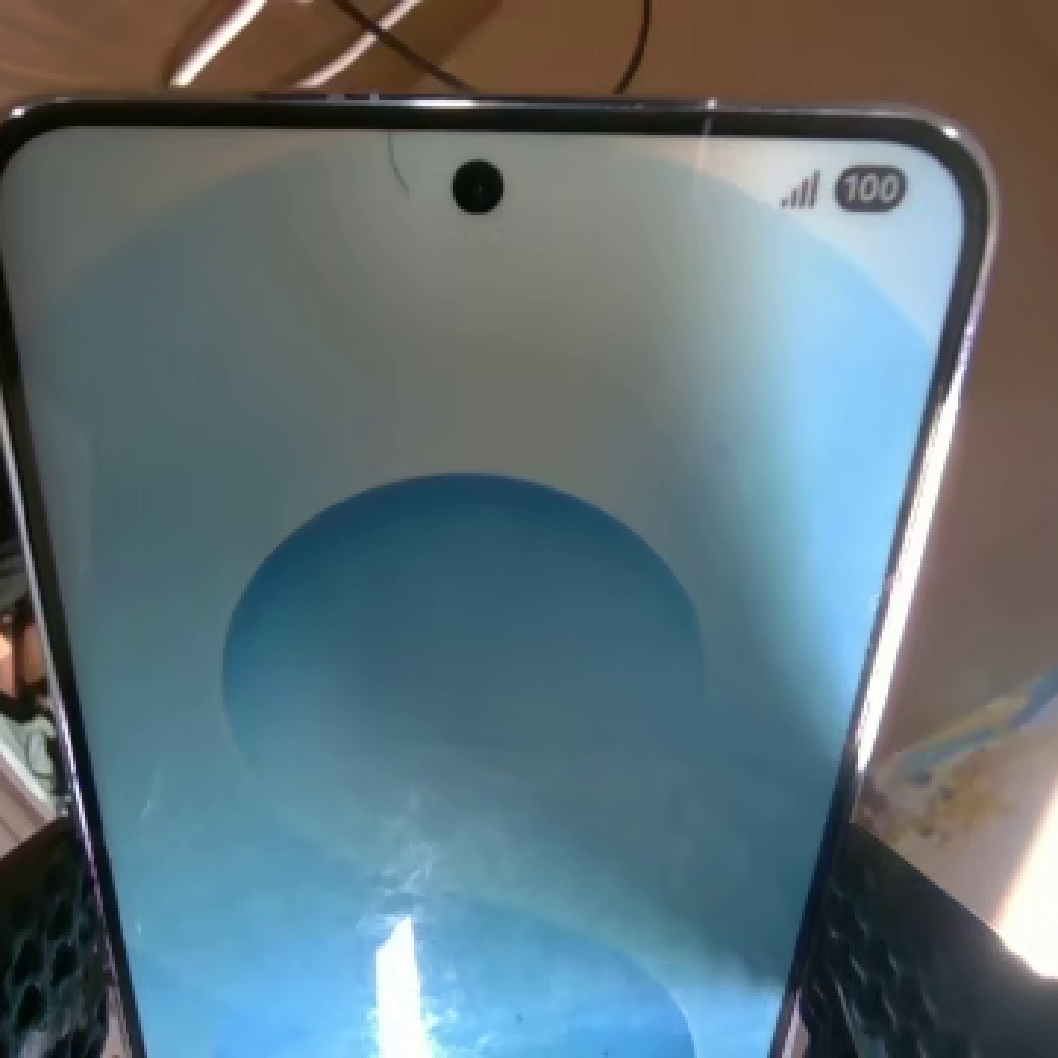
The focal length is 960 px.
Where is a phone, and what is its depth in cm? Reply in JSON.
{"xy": [477, 371], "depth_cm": 7.0}
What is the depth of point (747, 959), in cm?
9.3
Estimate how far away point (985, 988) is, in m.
0.066
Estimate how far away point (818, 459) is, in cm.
7.2
